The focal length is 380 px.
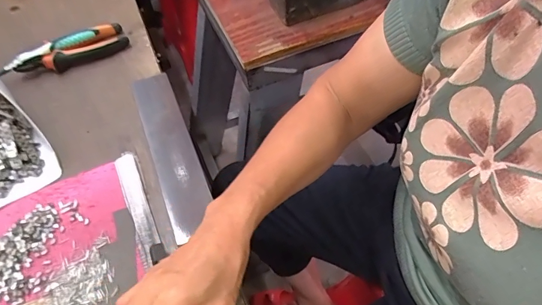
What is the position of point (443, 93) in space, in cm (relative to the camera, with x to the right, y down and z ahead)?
(13.0, -4.4, 28.8)

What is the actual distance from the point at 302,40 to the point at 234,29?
0.384ft

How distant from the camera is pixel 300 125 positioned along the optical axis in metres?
0.386

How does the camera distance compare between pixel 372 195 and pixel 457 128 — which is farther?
pixel 372 195

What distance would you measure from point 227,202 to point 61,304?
0.184m

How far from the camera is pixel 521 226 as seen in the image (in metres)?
0.252

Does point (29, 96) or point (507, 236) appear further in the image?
point (29, 96)

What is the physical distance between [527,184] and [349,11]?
464 mm

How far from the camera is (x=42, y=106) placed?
1.659ft

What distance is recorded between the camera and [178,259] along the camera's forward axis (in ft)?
0.964

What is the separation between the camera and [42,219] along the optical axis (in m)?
0.398

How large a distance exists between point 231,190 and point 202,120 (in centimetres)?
72.7

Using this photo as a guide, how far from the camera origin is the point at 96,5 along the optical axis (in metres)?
0.633

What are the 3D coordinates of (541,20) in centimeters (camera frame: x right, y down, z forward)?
(15.6, -7.6, 22.1)

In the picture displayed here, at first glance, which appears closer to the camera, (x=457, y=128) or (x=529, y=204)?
(x=529, y=204)

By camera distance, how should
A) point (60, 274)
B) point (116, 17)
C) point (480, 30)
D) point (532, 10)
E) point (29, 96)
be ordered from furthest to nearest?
point (116, 17) → point (29, 96) → point (60, 274) → point (480, 30) → point (532, 10)

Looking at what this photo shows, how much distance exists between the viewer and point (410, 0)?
1.035ft

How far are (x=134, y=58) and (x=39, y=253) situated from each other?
289 millimetres

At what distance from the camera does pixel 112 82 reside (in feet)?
1.717

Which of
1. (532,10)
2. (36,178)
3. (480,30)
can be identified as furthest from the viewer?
(36,178)

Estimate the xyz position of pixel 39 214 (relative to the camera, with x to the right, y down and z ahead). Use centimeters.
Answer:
(-24.2, 6.5, 40.0)

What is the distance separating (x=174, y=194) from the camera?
0.419 meters

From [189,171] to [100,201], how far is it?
0.326 feet
